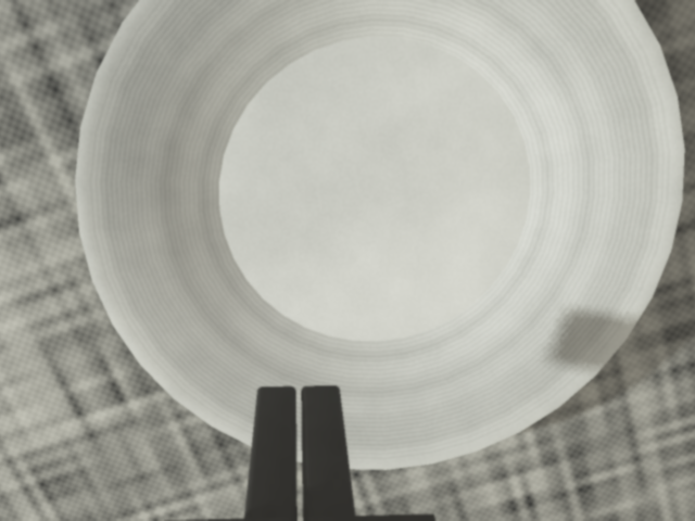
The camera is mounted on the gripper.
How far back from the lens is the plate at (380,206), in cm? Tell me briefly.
The camera is 19.4 centimeters from the plate at (380,206).
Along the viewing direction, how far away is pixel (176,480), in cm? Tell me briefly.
Somewhere near 22.5 centimeters.
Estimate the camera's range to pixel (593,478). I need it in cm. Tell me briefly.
23.4 centimeters, roughly.
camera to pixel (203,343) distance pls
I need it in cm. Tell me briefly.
19.3 centimeters.
